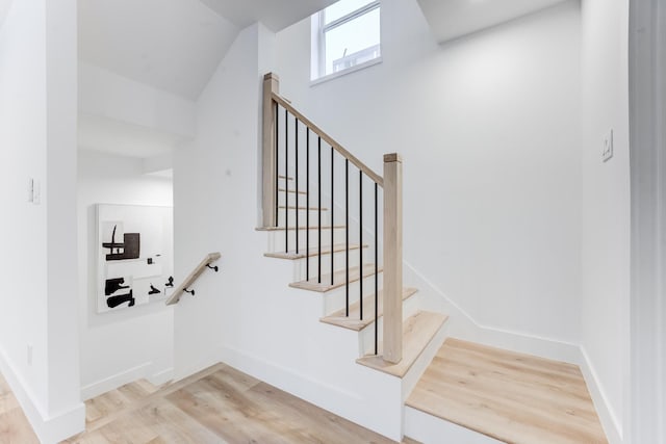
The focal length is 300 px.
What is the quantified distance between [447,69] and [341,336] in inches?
88.0

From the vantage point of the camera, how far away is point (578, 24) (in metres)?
2.01

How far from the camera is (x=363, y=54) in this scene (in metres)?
3.21

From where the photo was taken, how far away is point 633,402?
0.93 metres

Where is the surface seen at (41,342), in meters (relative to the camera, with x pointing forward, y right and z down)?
(1.55, -1.50, 0.62)

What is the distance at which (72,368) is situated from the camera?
1.56m

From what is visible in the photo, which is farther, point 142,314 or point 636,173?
point 142,314

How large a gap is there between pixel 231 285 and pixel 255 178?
866 mm

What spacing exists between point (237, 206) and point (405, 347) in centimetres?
161

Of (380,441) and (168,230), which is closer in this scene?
(380,441)

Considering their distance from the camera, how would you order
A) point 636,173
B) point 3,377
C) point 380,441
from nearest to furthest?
1. point 636,173
2. point 380,441
3. point 3,377

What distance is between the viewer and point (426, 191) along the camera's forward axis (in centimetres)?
260

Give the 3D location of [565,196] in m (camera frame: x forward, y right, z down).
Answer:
(2.05, 1.58, -0.18)

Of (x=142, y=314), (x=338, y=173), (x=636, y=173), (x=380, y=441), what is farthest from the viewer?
(x=142, y=314)

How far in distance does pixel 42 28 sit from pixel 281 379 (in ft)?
7.69

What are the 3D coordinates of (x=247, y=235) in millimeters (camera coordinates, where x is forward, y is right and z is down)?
(2314, -657, 104)

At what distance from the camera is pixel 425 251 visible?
260cm

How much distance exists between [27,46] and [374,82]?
96.4 inches

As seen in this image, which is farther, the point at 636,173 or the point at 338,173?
the point at 338,173

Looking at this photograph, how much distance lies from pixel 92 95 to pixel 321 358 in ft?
7.90

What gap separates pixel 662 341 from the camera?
0.88 metres

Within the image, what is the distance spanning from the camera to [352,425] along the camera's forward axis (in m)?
1.65

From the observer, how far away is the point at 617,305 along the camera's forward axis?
130 centimetres
